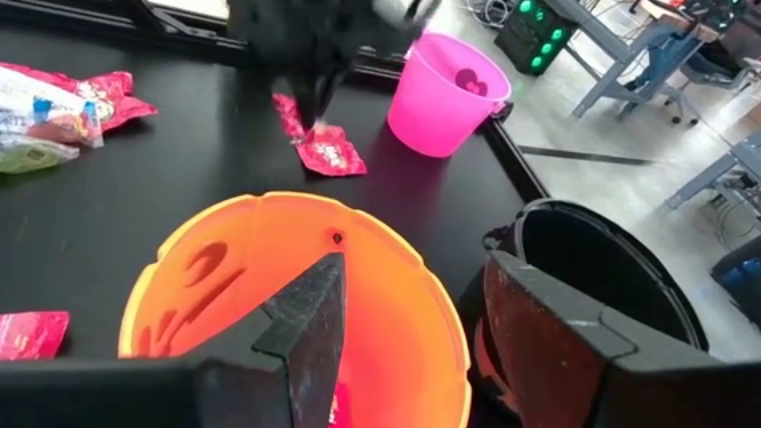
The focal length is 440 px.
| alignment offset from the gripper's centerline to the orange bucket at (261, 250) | 0.087 m to the left, then 0.077 m down |
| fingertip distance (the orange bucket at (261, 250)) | 0.205 m |
